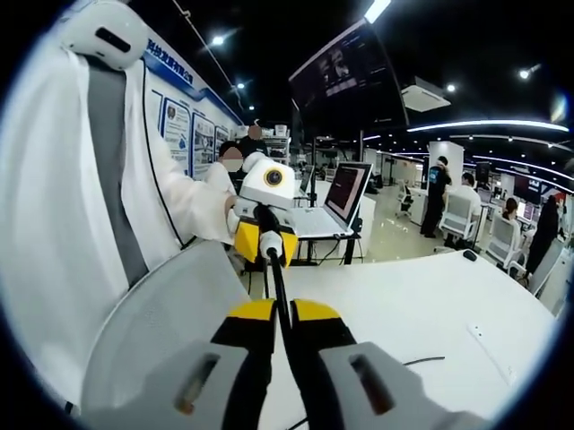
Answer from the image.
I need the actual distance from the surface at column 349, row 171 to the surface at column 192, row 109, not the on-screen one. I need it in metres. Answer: 2.43 m
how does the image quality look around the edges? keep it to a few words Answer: dark and distorted, fisheye look
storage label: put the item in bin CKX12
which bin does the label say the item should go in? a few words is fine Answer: bin CKX12
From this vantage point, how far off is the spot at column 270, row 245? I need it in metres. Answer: 0.17 m
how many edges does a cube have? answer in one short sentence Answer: a cube has twelve edges.
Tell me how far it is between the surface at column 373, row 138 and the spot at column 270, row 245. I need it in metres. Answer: 5.64 m
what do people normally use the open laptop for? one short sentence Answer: it's normally used for computer work like typing, browsing or running programs.
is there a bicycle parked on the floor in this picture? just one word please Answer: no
